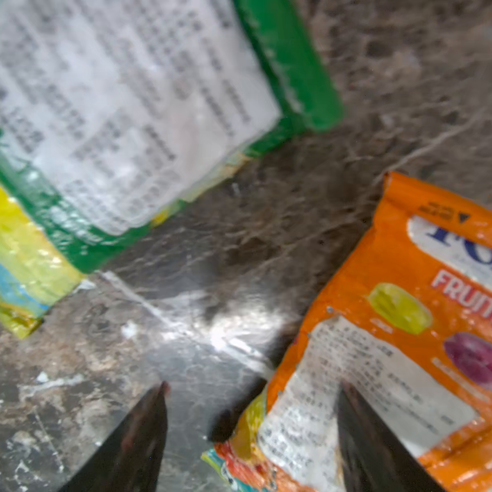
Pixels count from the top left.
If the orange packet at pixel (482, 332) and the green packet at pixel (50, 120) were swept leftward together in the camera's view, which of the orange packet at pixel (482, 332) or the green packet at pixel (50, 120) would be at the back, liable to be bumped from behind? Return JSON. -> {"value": "the orange packet"}
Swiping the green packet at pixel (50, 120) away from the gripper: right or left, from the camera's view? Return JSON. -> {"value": "left"}
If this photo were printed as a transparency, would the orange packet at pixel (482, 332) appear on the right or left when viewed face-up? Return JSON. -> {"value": "right"}
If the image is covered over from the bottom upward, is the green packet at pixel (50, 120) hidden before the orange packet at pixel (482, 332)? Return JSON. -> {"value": "no"}
